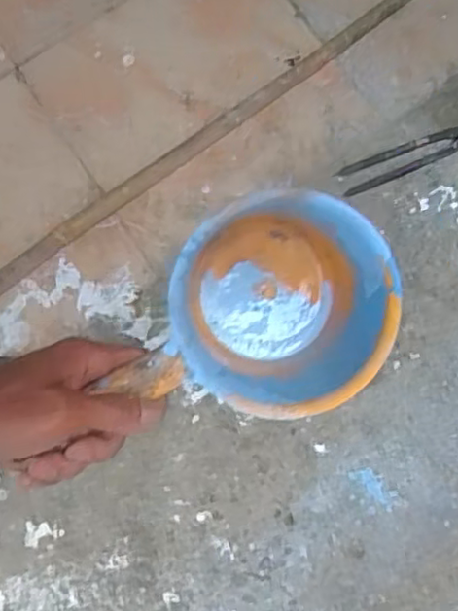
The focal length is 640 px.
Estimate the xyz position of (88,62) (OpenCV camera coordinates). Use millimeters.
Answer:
(-213, -370, 983)

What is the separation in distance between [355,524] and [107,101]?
2.287 feet

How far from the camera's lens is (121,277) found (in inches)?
35.53

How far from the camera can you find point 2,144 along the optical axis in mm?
957

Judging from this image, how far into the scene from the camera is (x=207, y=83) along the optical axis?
959 millimetres

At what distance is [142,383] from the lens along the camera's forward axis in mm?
387

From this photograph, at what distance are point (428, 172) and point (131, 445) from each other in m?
0.556

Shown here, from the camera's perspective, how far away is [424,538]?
81.4 centimetres

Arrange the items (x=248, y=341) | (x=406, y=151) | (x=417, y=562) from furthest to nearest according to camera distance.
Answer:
1. (x=406, y=151)
2. (x=417, y=562)
3. (x=248, y=341)

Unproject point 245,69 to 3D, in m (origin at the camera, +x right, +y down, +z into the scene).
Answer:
(0.026, -0.356, 0.956)

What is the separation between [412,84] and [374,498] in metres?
0.593

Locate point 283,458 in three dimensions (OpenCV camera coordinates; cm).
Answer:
(7.3, 20.2, 84.8)

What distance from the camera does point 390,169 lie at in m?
0.895

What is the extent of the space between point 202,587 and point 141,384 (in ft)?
1.781

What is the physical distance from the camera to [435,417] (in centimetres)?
84.5

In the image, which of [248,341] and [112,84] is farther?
[112,84]

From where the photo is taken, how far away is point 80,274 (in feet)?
2.996

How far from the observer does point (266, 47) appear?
0.959m

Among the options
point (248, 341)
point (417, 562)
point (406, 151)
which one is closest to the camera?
point (248, 341)

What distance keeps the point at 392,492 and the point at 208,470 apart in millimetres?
241

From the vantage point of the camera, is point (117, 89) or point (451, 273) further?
point (117, 89)

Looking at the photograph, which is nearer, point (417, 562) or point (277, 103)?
point (417, 562)

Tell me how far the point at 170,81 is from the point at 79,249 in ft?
0.957
